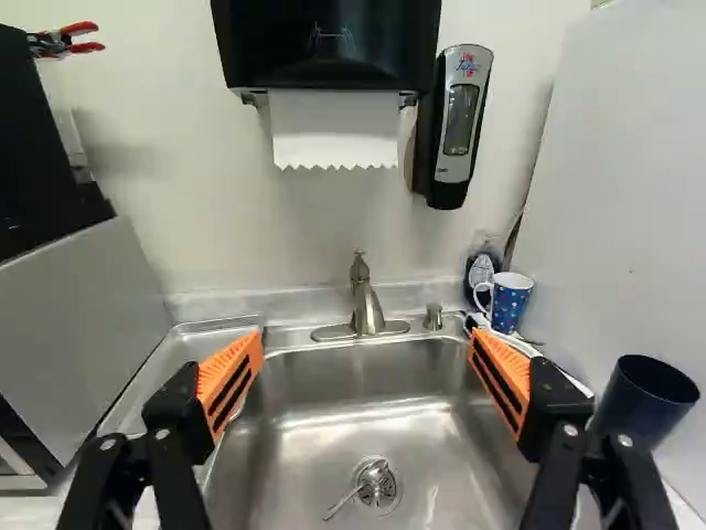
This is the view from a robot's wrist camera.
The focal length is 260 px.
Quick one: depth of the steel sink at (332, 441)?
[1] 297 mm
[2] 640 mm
2
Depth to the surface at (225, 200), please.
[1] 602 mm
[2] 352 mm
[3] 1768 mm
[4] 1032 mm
1
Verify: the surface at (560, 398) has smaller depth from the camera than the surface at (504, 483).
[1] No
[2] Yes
2
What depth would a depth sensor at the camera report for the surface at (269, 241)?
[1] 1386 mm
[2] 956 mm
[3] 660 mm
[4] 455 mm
3
